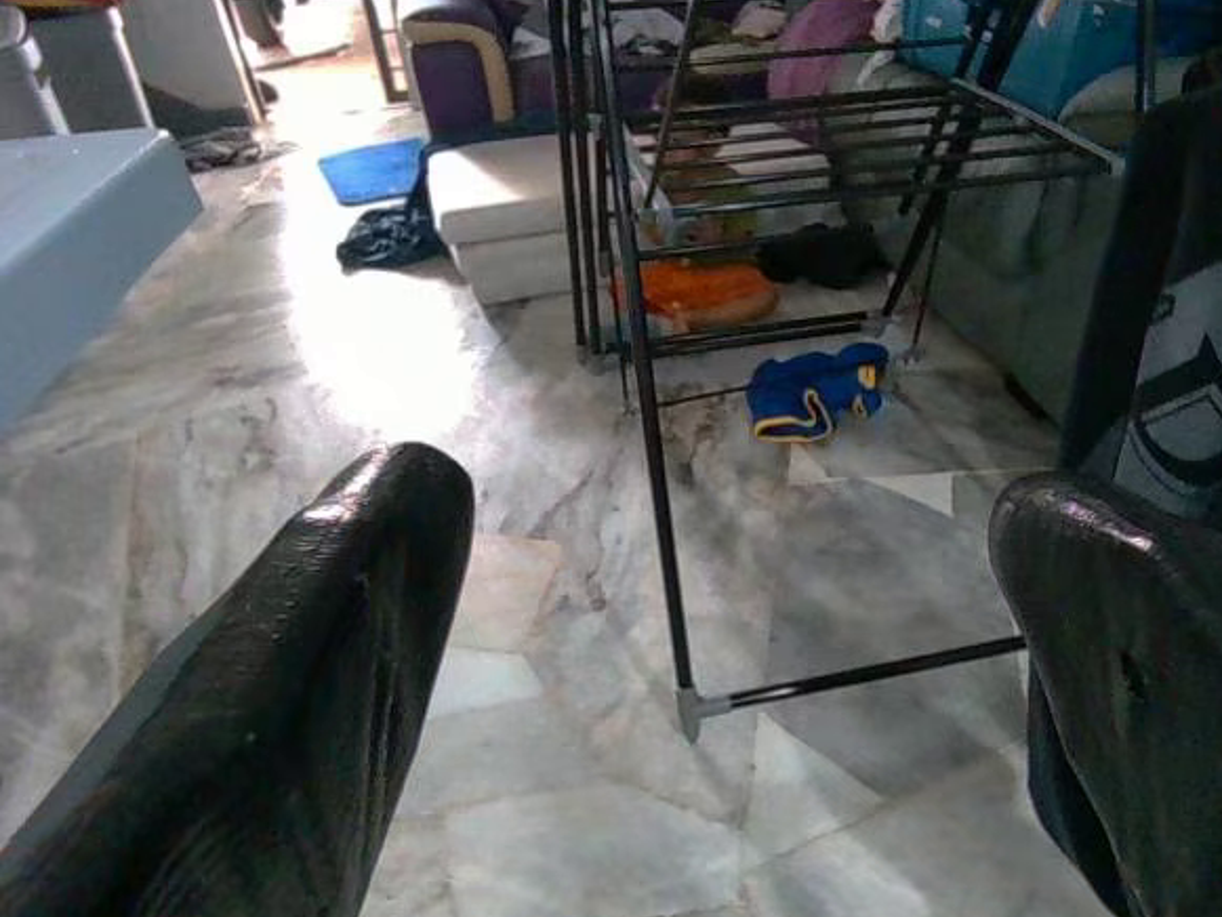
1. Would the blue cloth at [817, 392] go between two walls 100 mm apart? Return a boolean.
False
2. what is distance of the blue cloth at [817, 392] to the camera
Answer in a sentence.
The range from the camera to the blue cloth at [817, 392] is 1.394 m.
